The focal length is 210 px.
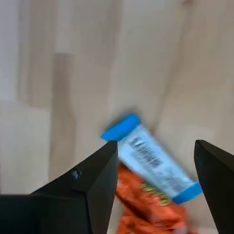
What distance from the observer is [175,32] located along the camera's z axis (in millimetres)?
140

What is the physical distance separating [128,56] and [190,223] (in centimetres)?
16.7

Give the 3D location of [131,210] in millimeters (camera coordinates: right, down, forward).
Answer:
(13, 79, 180)

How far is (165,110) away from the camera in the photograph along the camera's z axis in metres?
0.161

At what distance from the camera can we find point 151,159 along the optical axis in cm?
16.8

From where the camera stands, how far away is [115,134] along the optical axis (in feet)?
0.550

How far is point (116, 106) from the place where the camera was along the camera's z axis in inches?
6.55

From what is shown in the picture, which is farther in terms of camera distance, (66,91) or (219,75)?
(66,91)

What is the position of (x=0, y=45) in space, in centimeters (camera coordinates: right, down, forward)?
(-8.4, -5.2, 16.3)

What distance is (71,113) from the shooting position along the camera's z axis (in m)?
0.175

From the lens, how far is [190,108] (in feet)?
0.516

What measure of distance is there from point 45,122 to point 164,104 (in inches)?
3.86

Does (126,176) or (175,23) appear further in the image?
(126,176)

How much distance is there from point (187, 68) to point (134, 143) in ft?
0.229

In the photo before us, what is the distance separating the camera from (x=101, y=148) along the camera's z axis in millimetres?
95

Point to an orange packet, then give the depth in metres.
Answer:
(143,194), 0.172 metres

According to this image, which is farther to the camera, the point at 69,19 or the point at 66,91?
the point at 66,91

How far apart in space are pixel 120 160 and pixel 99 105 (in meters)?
0.049

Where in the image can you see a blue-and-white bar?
(153, 163)
